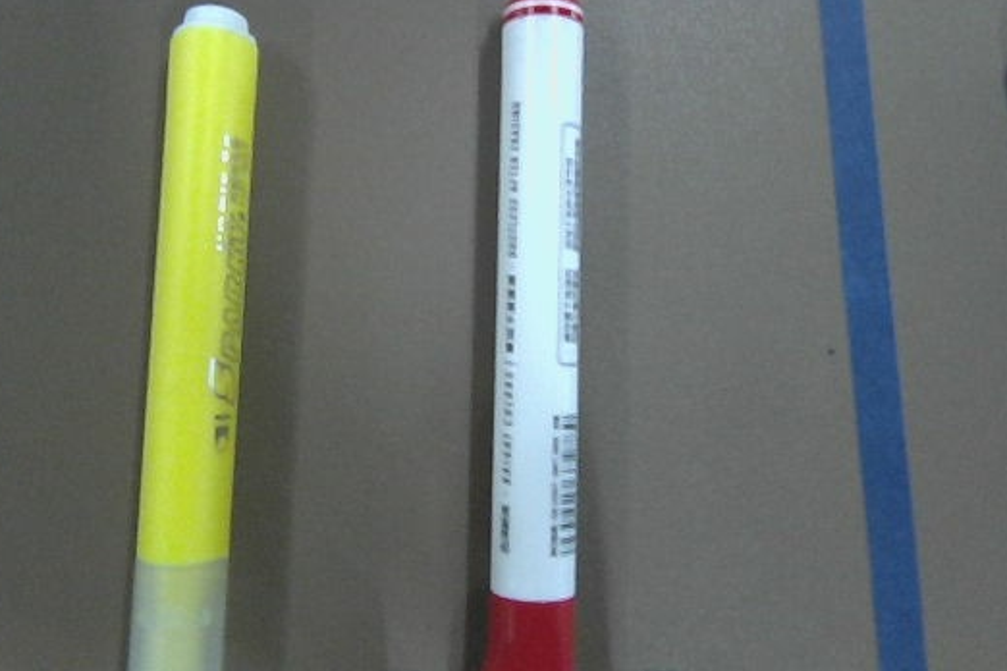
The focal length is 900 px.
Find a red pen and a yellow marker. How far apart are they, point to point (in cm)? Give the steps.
Red pen: pixel (531, 629), depth ~ 15.2 cm
Yellow marker: pixel (215, 56), depth ~ 16.2 cm
Difference across the image ~ 11.4 cm
Depth difference = 16.2 - 15.2 = 1.0 cm
Distance = sqrt(difference across the image**2 + depth difference**2) = sqrt(11.4**2 + 1.0**2) = 11.4 cm
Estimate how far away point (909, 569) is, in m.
0.176
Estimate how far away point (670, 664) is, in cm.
16.9
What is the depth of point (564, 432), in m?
0.156
